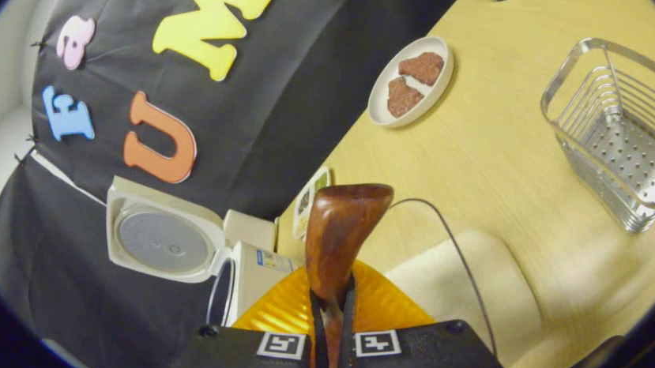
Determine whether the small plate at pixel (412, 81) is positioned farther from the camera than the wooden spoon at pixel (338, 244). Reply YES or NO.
YES
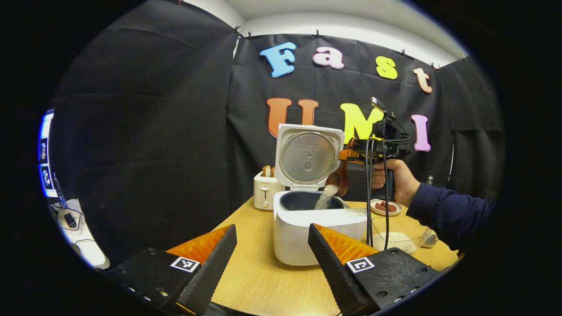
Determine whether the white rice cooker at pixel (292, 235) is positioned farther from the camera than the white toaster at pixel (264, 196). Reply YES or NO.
NO
